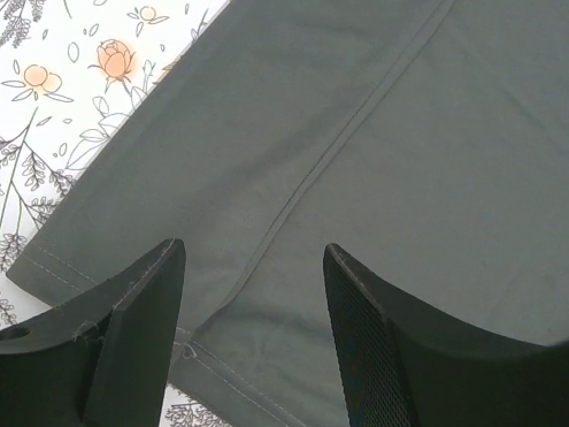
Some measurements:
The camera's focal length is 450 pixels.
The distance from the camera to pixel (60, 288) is 21 cm.
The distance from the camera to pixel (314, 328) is 25 cm.
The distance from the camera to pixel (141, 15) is 22 cm.
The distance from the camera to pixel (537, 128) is 30 cm.
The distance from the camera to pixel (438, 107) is 28 cm.
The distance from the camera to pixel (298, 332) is 25 cm.
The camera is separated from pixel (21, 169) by 21 cm.
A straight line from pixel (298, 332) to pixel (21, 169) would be 16 cm long.
